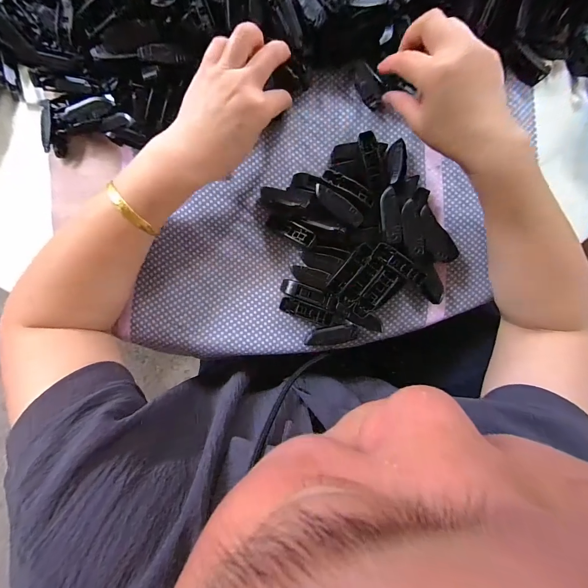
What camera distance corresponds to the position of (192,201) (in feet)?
1.029

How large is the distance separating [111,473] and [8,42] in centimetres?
39.3

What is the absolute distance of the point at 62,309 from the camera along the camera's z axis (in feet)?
0.836

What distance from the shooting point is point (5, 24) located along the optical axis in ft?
0.917

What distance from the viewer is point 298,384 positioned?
1.141ft

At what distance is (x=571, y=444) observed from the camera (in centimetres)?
22.4

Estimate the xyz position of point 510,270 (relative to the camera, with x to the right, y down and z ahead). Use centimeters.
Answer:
(20.8, -2.3, 29.1)

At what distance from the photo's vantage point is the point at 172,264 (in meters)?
0.314

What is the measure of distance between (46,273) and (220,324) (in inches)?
5.99

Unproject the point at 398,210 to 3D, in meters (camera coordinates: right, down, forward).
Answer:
(0.100, -0.080, 0.289)

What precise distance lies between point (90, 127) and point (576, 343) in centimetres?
51.1

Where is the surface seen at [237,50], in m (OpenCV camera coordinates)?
(-0.043, -0.188, 0.233)

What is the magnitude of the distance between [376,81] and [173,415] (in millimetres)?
367

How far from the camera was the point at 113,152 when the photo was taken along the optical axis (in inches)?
12.28

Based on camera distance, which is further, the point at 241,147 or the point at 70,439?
the point at 241,147

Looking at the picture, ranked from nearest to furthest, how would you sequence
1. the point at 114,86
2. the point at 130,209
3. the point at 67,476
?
the point at 67,476
the point at 130,209
the point at 114,86

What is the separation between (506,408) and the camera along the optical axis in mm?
263

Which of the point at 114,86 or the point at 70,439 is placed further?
the point at 114,86

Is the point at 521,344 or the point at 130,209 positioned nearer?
the point at 130,209

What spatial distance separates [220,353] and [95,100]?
27.1 centimetres

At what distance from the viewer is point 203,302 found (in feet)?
1.040

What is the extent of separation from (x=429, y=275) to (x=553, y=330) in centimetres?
12.5

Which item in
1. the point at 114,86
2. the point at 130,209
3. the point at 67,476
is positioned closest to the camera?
the point at 67,476
